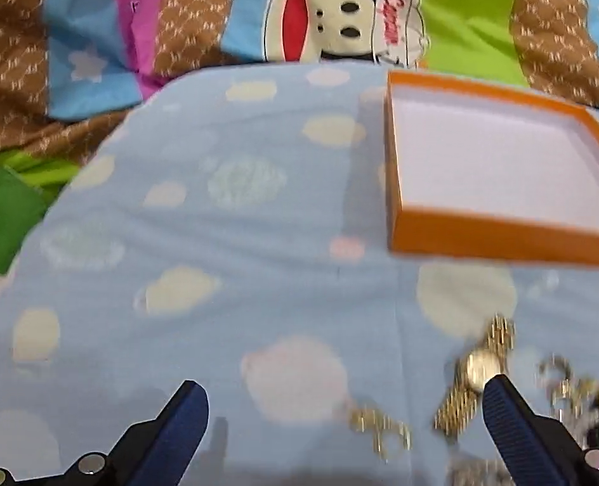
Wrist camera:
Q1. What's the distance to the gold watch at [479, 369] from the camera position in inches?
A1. 5.9in.

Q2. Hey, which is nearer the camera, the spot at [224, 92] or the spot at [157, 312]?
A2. The spot at [157, 312].

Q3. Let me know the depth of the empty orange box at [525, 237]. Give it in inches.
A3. 7.2in.

